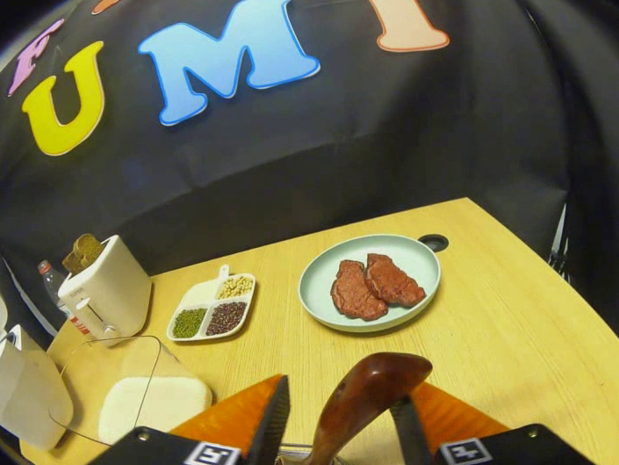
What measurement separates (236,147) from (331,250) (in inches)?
11.87

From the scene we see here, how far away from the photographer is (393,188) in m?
0.577

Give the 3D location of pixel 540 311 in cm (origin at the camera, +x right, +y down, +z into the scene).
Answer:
(27.2, 9.9, 23.7)

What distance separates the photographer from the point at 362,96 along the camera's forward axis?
0.484 metres

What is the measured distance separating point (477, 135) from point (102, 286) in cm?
81.2

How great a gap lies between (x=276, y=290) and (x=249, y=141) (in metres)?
0.329

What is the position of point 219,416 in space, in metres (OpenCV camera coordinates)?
(-0.039, 0.083, 0.088)

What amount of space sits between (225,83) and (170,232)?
0.395 meters

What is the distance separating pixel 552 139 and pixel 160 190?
0.902 m

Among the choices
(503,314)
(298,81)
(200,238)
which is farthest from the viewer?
(200,238)

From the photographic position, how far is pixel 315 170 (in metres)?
0.558

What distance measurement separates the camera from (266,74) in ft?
1.508

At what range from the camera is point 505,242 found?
0.370 meters

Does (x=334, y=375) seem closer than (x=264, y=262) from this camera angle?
Yes

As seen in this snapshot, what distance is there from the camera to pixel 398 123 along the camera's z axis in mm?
509

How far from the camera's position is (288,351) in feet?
1.071

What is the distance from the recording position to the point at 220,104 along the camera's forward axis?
1.598 ft

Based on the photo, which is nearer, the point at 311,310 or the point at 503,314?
the point at 503,314

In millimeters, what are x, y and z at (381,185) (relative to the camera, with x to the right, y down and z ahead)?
(150, -114, 575)

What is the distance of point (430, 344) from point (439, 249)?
198 mm

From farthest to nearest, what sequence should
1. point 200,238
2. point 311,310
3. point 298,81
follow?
1. point 200,238
2. point 298,81
3. point 311,310

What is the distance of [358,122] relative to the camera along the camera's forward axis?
0.511m
